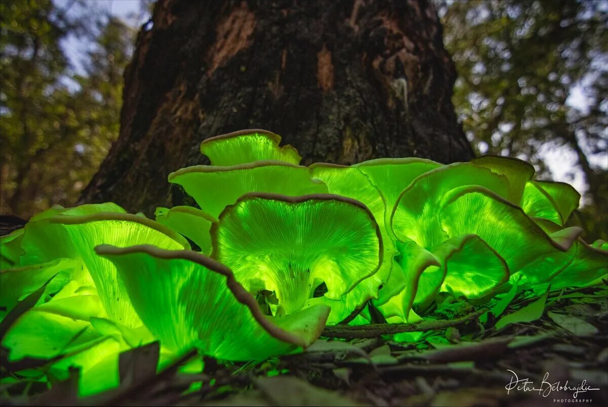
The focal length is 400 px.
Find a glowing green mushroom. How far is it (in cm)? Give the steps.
Pixel: (207, 305)
Endpoints: (98, 252), (306, 345)
Apparent size = √((306 - 98)² + (345 - 252)²) = 228 px
Actual size ≈ 14.5 cm
Depth = focal length · actual size / apparent size = 400 · 14.5 / 228 = 25.4 cm
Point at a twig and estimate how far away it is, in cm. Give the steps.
Pixel: (394, 328)
Endpoints: (321, 335), (486, 310)
Apparent size = √((486 - 321)² + (335 - 310)²) = 167 px
Actual size ≈ 13.5 cm
Depth = focal length · actual size / apparent size = 400 · 13.5 / 167 = 32.3 cm
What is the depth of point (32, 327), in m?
0.28
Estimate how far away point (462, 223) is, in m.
0.37
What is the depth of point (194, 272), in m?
0.24
